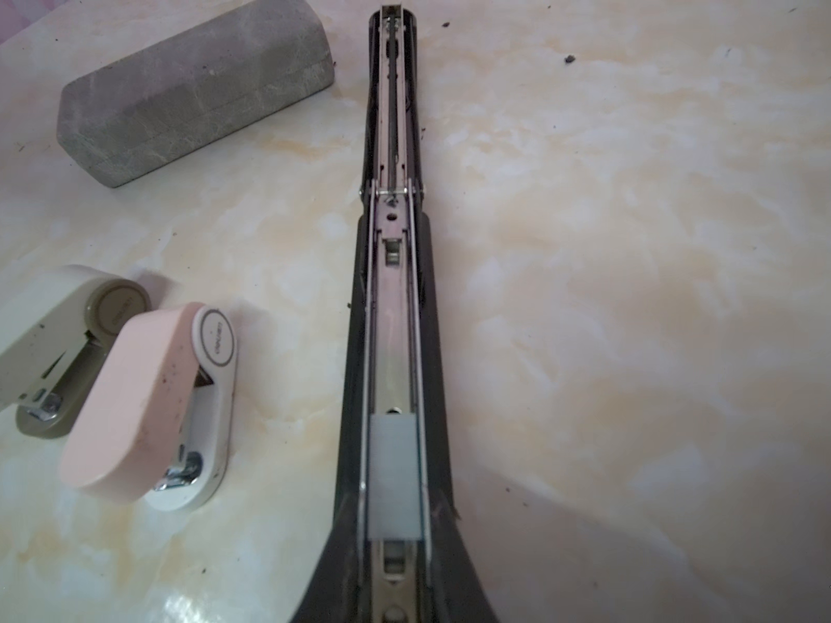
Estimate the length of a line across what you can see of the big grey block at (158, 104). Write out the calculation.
Physical span ~ 15.7 cm
Edges: (63, 148), (324, 29)
Apparent span = sqrt((324 - 63)**2 + (148 - 29)**2) = 287 px
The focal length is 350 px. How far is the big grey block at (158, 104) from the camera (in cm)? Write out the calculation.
Depth = focal length * physical span / apparent span = 350 * 15.7 / 287 = 19.1 cm
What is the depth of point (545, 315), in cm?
13.0
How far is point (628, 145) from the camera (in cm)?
16.1
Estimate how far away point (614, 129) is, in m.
0.17
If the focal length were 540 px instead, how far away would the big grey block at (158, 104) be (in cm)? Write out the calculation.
Depth = focal length * physical span / apparent span = 540 * 15.7 / 287 = 29.5 cm
